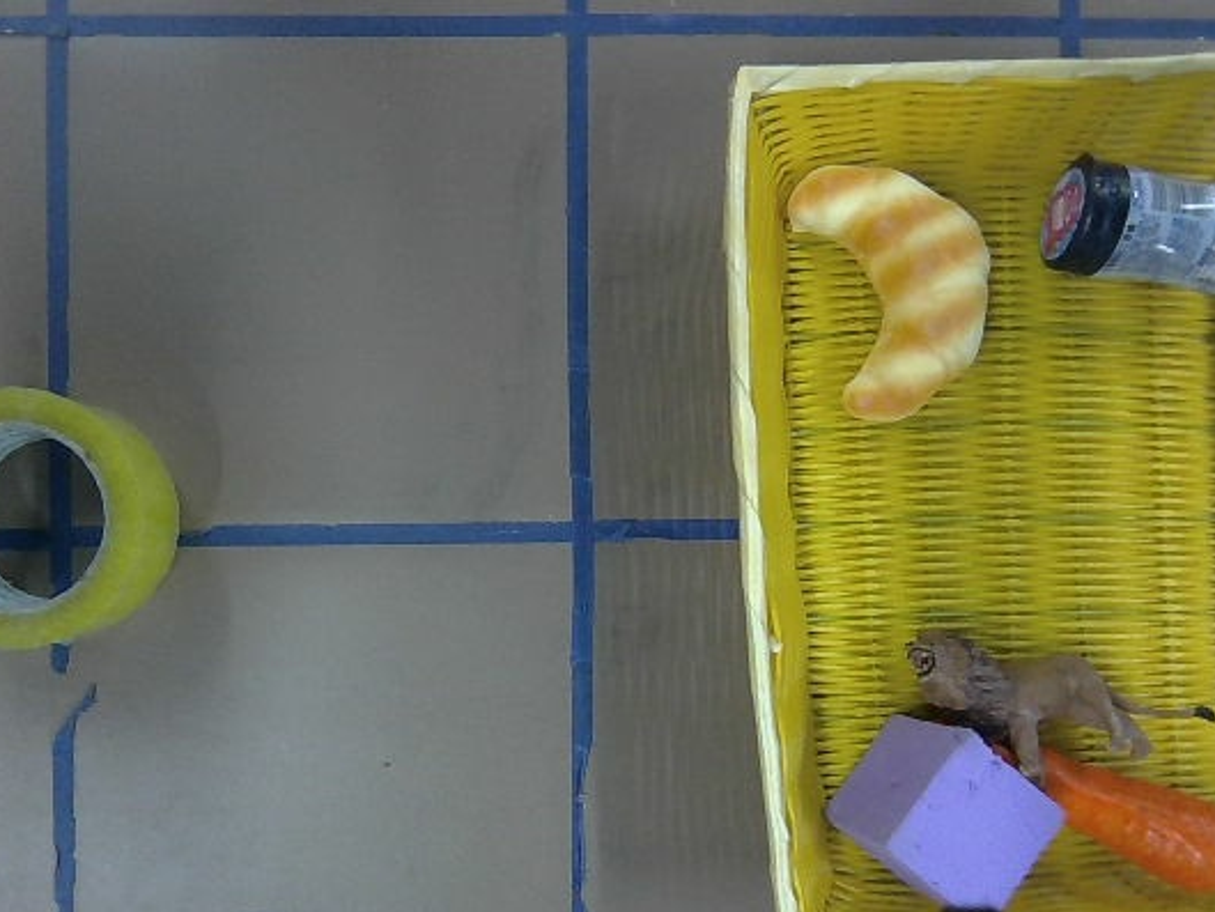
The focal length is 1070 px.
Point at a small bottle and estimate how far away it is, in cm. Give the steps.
Pixel: (1117, 219)
Opposite edges: (1143, 279), (1163, 175)
Size in pixels = √((1163 − 1143)² + (279 − 175)²) = 106 px
Actual size ≈ 4.3 cm
Depth = focal length × actual size ÷ size in pixels = 1070 × 4.3 ÷ 106 = 43.4 cm
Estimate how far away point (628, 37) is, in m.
0.49
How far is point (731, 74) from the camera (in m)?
0.49
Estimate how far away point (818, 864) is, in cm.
46.2
